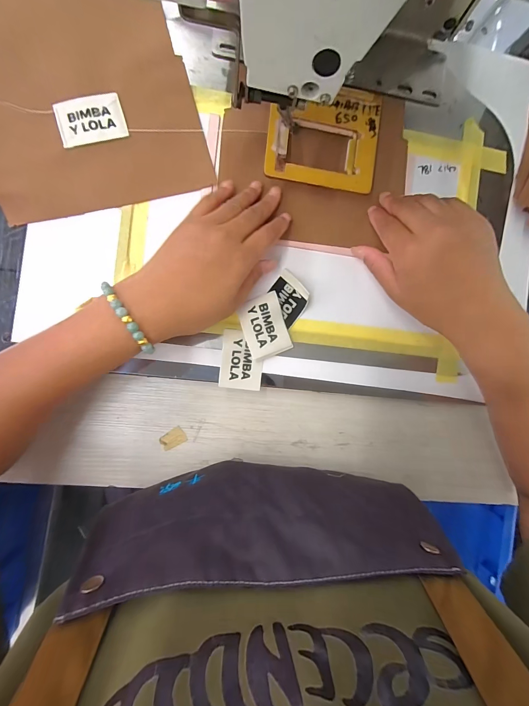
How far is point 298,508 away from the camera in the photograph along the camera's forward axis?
0.728ft

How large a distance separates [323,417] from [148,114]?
342 millimetres

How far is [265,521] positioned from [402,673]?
10.5 cm

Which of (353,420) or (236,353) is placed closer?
(236,353)

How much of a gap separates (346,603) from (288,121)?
15.10 inches

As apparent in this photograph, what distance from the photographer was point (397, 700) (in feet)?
0.467

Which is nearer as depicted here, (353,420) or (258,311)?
(258,311)

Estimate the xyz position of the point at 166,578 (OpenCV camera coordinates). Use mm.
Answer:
(-57, 132, 168)

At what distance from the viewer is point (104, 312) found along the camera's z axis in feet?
0.723

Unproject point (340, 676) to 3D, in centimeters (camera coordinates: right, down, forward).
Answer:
(4.0, 16.9, 14.8)

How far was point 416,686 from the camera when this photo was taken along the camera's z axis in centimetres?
14.6

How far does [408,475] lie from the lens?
0.325 meters

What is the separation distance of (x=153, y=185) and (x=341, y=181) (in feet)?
0.589

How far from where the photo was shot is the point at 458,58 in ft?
1.053

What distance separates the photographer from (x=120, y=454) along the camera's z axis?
11.74 inches

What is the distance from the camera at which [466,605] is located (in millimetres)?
171

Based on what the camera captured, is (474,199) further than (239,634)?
Yes

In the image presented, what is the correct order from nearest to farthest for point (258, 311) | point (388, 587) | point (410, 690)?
point (410, 690) < point (388, 587) < point (258, 311)

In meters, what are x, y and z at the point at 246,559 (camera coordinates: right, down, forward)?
(-0.012, 0.135, 0.187)

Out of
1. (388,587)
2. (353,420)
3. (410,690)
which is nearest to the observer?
(410,690)

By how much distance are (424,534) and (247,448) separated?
0.555 feet

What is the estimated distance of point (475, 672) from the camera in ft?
0.484

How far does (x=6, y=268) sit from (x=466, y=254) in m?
0.392
